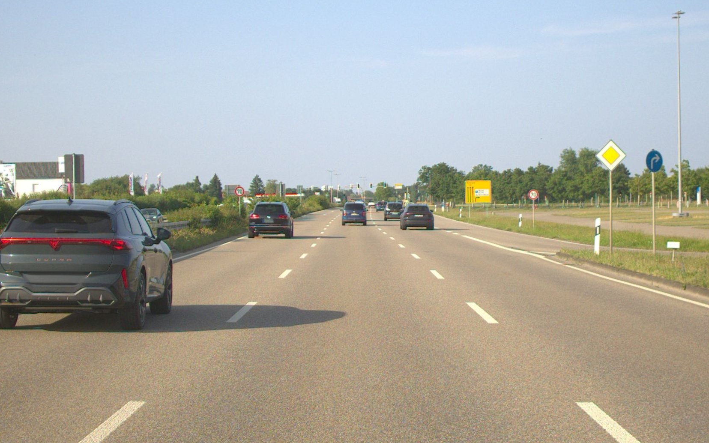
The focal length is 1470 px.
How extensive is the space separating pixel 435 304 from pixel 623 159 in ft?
54.4

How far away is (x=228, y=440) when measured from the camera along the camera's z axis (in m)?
9.42

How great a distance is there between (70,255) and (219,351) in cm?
220

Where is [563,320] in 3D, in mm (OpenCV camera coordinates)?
(2744, 1288, 19250)

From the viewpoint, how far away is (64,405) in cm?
1109

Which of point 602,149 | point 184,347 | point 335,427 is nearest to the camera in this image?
point 335,427

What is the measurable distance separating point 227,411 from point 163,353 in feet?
14.1

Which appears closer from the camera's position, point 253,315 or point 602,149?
point 253,315

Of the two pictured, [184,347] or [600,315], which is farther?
[600,315]

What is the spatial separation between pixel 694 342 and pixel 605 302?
260 inches

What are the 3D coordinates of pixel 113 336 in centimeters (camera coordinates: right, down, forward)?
(-272, 129, 1658)

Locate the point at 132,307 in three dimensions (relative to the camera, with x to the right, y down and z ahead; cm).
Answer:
(-249, 96, 1647)

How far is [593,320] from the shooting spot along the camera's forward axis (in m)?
19.2

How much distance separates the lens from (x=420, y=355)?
14752mm

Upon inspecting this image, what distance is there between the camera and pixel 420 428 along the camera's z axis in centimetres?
985

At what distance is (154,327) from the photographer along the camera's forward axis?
17.9m

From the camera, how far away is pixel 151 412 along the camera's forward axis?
10661 millimetres

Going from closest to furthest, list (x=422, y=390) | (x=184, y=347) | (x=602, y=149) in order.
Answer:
(x=422, y=390) → (x=184, y=347) → (x=602, y=149)

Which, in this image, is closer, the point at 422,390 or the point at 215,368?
the point at 422,390

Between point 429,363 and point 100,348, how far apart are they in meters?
3.61

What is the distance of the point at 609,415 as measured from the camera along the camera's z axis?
34.8ft

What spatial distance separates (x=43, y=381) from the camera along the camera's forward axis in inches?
491

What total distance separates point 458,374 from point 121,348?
402 centimetres
